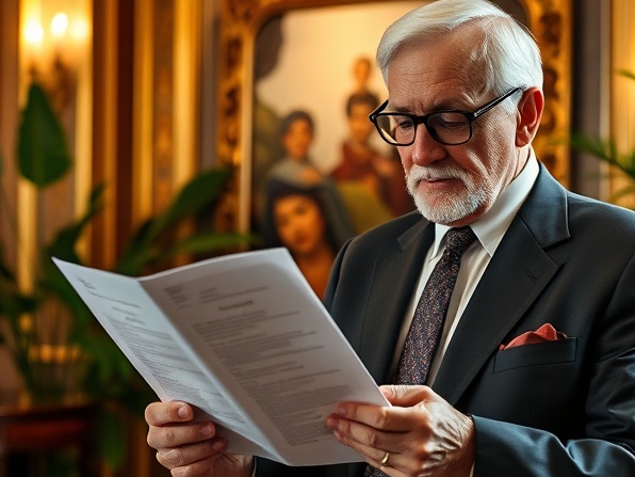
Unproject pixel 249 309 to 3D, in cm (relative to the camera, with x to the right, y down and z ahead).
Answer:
(-9, 9, 138)

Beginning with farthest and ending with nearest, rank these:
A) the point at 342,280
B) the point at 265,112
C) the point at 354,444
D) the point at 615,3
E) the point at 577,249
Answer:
the point at 265,112
the point at 615,3
the point at 342,280
the point at 577,249
the point at 354,444

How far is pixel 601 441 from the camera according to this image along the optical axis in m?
1.59

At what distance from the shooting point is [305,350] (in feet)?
4.69

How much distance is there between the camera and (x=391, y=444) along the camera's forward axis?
1463mm

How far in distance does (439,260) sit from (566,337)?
0.35m

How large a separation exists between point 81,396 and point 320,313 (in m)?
3.91

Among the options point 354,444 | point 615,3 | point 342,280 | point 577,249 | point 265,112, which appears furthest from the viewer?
point 265,112

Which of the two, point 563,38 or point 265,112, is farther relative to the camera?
point 265,112

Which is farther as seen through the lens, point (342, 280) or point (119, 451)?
point (119, 451)

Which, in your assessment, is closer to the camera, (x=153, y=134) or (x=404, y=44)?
(x=404, y=44)

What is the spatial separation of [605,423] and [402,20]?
2.65 ft

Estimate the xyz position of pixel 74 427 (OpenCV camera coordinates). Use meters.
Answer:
(-1.11, 0.86, 4.76)

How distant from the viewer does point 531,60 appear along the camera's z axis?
76.2 inches

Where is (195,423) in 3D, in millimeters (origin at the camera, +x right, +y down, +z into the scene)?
(-202, 305, 1725)

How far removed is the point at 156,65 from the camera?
548 cm

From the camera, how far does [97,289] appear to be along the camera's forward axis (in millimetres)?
1530

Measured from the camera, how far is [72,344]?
4.81 meters

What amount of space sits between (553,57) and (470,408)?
2.88 meters

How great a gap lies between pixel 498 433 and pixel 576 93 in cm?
309

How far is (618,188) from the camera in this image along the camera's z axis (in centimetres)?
427

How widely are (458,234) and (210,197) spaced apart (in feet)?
10.7

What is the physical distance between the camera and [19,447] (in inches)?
177
